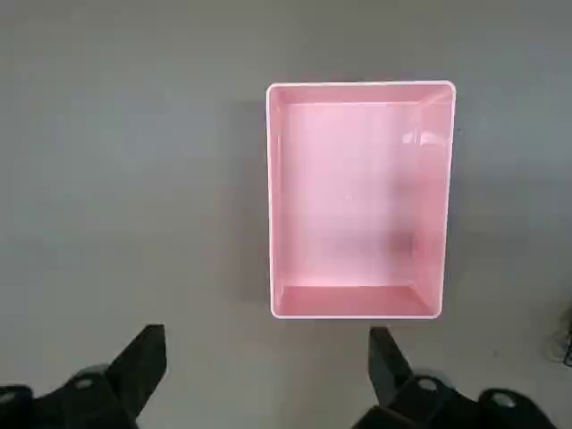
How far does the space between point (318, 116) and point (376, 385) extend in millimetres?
473

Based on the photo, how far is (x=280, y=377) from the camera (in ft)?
2.056

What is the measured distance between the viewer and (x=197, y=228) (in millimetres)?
581

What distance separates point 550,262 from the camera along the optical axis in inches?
22.47

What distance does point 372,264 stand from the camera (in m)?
0.582

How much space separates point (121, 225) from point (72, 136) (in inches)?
6.46

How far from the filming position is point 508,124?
0.534 metres

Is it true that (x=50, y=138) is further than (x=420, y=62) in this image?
Yes

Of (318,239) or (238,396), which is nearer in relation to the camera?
(318,239)

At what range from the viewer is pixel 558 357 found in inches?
23.66

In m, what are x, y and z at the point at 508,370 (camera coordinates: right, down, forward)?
(0.393, 0.268, 0.609)

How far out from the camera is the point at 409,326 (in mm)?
601

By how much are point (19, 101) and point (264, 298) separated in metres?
0.515

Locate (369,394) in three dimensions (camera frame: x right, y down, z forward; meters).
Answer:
(0.149, 0.319, 0.627)

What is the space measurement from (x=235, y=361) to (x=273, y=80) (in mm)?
484

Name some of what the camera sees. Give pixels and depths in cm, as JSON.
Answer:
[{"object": "pink box", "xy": [358, 202], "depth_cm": 56.3}]

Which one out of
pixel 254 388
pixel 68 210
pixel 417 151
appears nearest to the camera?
pixel 417 151

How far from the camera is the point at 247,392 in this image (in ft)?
2.082
